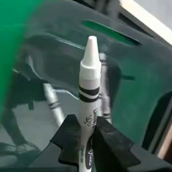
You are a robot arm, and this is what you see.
- Tell me the distance from the viewpoint to the white crayon located at column 88, row 101.
- About 0.089 meters.
- Is pixel column 106, row 150 further back in the scene than pixel column 9, row 61?
- no
- From where this photo was taken, how far away is pixel column 170, row 122?
- It's 0.268 meters away.
- From the camera's point of view, is pixel column 4, row 39 more than 0.092 meters away?
- yes
- Is pixel column 37, row 154 at less than 0.5 meters from the camera?
- yes
